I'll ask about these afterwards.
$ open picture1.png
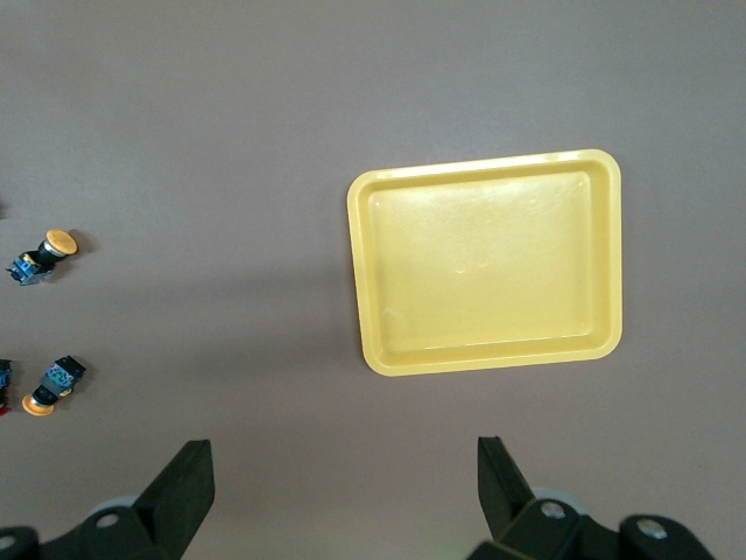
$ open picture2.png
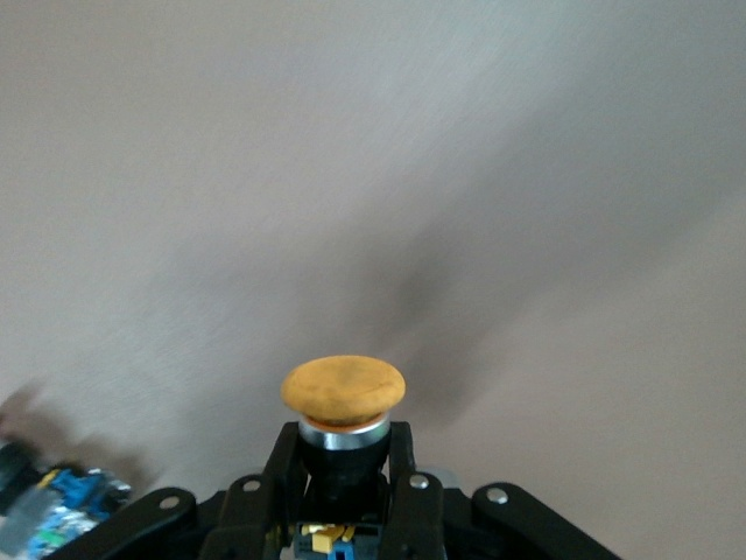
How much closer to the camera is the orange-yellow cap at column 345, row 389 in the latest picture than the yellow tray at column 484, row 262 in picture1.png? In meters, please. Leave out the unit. 0.459
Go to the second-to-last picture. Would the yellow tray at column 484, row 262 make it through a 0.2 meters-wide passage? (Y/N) N
